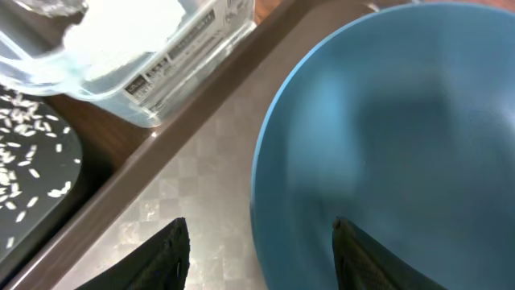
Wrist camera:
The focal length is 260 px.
[request] For alignment with the brown serving tray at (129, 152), would you move the gripper left or right?
(A) right (B) left
[reply] B
[request] Tool tip moves 10 centimetres along its heading. Still short of the brown serving tray afterwards?
(A) No (B) Yes
[reply] A
